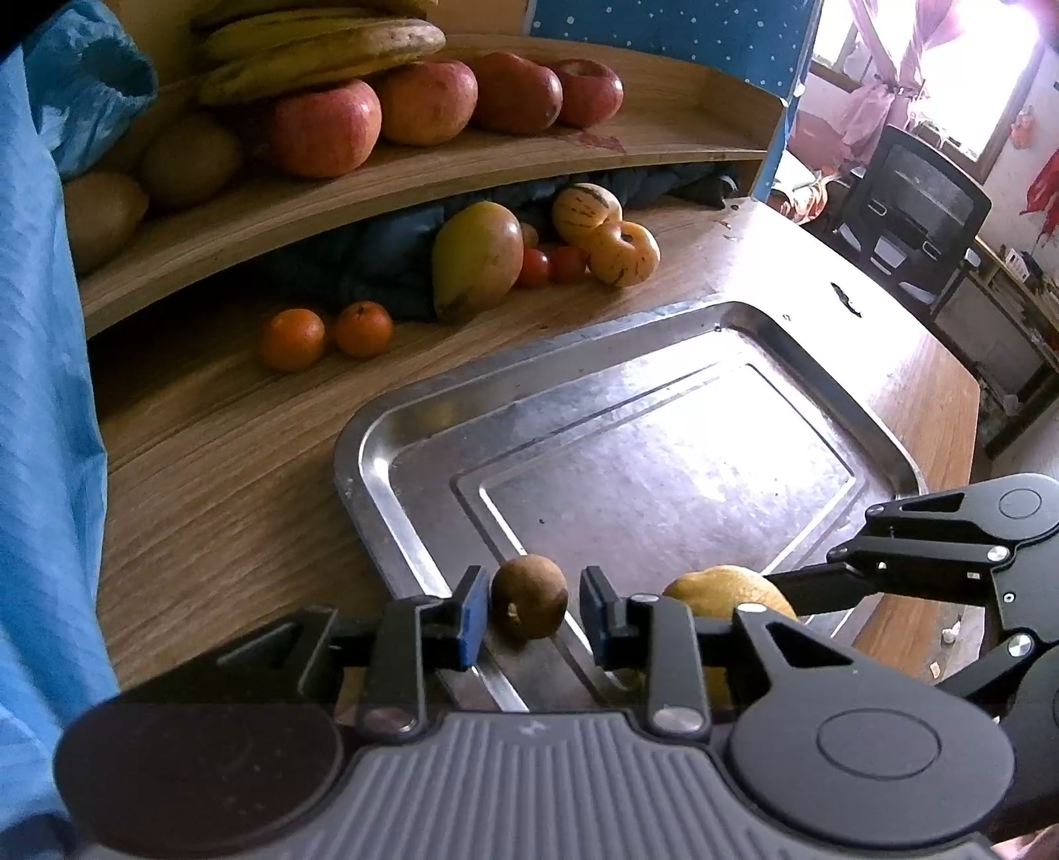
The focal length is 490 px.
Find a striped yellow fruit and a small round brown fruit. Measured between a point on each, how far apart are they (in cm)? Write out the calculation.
Striped yellow fruit: at (582, 207), depth ≈ 29.8 cm
Small round brown fruit: at (527, 595), depth ≈ 15.4 cm
Difference across the image ≈ 21.3 cm
Depth difference = 29.8 - 15.4 = 14.4 cm
Distance = √(difference across the image² + depth difference²) = √(21.3² + 14.4²) = 25.7 cm
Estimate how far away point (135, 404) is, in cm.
19.0
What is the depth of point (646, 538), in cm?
20.4
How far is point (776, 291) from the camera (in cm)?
36.4
